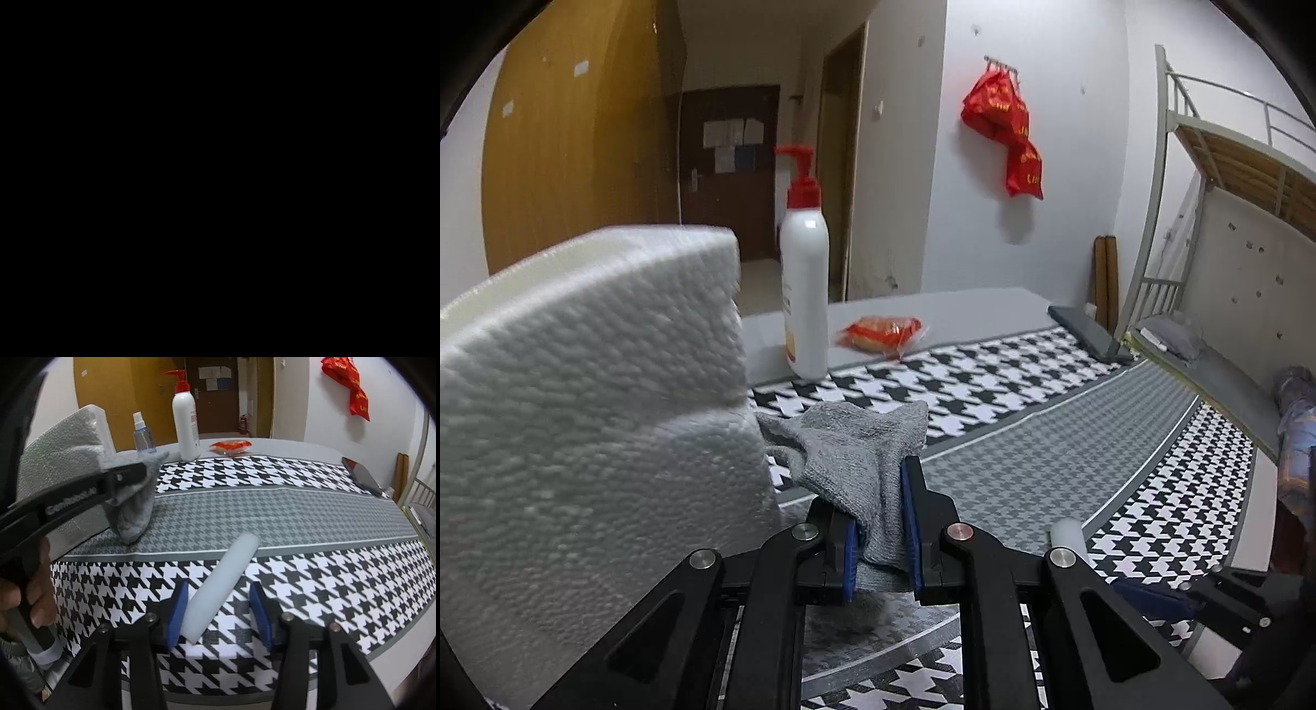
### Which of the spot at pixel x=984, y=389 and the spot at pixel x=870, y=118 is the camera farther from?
The spot at pixel x=870, y=118, it's more distant.

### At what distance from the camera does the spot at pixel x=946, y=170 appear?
The camera is 1.14 metres from the spot at pixel x=946, y=170.

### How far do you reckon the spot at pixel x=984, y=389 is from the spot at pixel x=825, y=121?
Close to 2.70 metres.

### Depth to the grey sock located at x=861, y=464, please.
The grey sock located at x=861, y=464 sits about 0.11 metres away.

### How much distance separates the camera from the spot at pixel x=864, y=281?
About 1.92 metres.

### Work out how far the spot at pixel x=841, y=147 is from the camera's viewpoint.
Roughly 2.18 metres.

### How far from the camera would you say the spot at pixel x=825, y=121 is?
2.02 metres, roughly.

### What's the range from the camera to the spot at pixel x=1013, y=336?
The spot at pixel x=1013, y=336 sits about 0.41 metres away.

